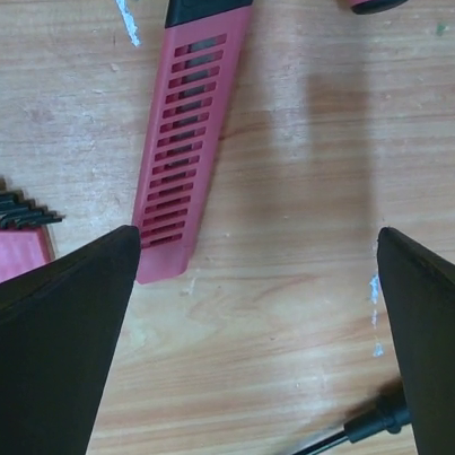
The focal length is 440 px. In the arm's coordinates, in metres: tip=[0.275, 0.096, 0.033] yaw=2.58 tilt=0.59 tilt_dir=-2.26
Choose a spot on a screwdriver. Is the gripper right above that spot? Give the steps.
Screwdriver: pixel (387, 416)
Spot straight below the gripper: (254, 217)
Error right in the picture ≈ 0.057 m
Error up in the picture ≈ -0.093 m
Picture right, in the arm's axes = (cos(yaw), sin(yaw)) = (cos(2.58), sin(2.58)) = (-0.846, 0.533)
Picture up, in the arm's axes = (-sin(yaw), cos(yaw)) = (-0.533, -0.846)
Move = error right × picture right + error up × picture up = 0.057 × (-0.846, 0.533) + (-0.093) × (-0.533, -0.846) = (0.001, 0.109) m
Goal = tip + move = (0.275, 0.096) + (0.001, 0.109) = (0.276, 0.205) m
Distance to move = √(0.001² + 0.109²) = 0.109 m
Lined up (within 0.02 m)? 0.109 ≥ 0.02, so no
